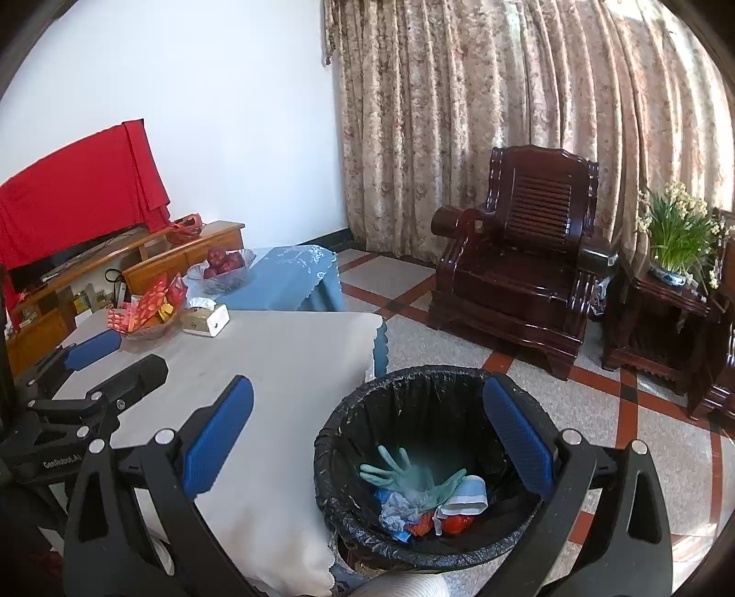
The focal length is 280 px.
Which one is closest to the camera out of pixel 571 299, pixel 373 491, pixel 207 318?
pixel 373 491

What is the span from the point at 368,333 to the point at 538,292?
80.8cm

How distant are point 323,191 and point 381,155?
68.5cm

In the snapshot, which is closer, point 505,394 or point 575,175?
point 505,394

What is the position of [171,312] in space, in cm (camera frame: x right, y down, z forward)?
(-57.3, 3.2, 66.9)

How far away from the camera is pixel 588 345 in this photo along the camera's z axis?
118.2 cm

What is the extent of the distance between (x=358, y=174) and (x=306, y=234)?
75.5cm

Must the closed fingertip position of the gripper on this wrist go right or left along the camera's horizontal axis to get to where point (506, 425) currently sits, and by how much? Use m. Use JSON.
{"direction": "right", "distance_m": 0.051}

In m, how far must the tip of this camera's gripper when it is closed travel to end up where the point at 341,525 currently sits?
0.244

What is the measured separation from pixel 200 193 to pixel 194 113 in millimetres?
629

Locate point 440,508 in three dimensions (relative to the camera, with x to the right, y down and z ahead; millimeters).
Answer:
(127, 366, 389)

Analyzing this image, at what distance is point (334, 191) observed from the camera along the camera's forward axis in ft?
8.661

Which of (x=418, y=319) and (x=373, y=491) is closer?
(x=373, y=491)

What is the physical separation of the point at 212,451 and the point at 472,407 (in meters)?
0.459

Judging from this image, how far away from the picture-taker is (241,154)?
1.820 meters

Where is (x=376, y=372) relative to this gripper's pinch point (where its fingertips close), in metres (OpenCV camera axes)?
(0.019, 0.161, 0.635)

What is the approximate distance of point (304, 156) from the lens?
2255 millimetres

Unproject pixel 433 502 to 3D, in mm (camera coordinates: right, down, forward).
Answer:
(123, 382, 426)

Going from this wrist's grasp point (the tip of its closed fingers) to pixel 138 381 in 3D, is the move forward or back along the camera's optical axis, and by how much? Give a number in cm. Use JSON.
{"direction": "back", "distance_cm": 2.8}

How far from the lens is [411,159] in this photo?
204.9 cm

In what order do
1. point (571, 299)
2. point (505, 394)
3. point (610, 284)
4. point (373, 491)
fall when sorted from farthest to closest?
1. point (610, 284)
2. point (571, 299)
3. point (373, 491)
4. point (505, 394)

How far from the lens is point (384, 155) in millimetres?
2169

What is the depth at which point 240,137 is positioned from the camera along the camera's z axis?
175.7 cm

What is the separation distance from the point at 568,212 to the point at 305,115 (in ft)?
7.346

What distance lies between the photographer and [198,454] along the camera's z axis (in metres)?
0.066

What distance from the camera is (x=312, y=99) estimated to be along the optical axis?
2.069 meters

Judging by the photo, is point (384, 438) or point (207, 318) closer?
point (384, 438)
